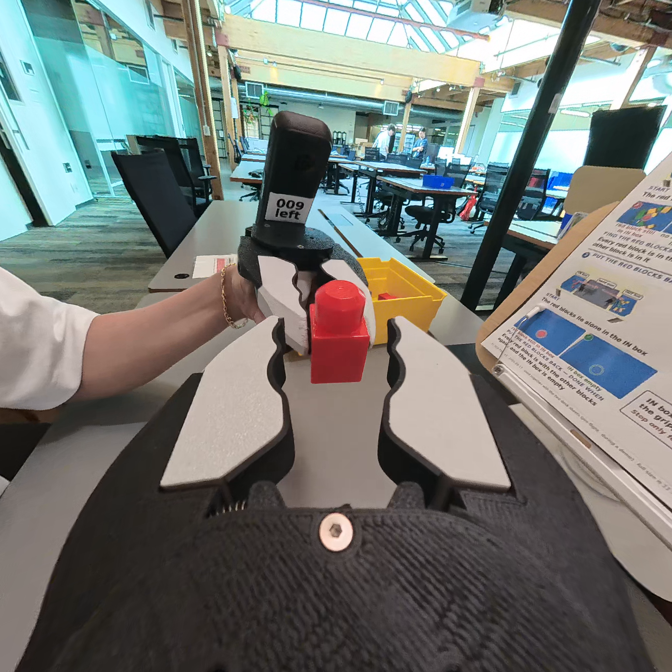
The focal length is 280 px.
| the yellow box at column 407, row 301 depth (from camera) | 495 millimeters |
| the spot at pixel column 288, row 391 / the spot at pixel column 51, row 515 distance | 266 millimeters |
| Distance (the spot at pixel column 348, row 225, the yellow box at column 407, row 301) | 984 millimeters |
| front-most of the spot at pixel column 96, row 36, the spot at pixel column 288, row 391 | the spot at pixel column 288, row 391 |
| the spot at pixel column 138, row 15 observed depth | 4696 millimeters |
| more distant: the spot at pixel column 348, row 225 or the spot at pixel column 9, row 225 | the spot at pixel column 9, row 225 |
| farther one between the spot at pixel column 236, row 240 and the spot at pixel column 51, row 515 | the spot at pixel column 236, row 240 |
